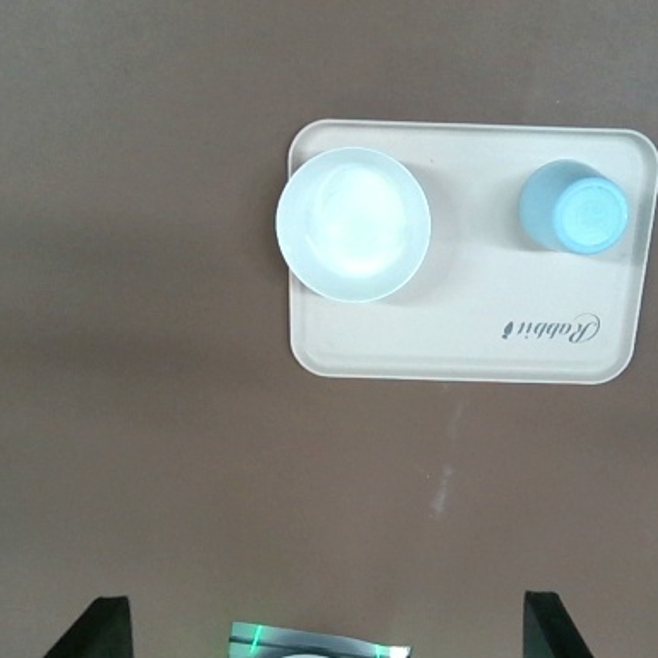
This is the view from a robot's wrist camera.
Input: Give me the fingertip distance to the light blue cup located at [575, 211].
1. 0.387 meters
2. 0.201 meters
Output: 1
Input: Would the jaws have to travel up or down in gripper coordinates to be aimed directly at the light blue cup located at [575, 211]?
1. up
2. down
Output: 1
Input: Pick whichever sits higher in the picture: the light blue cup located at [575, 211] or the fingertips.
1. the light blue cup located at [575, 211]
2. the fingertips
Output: 1
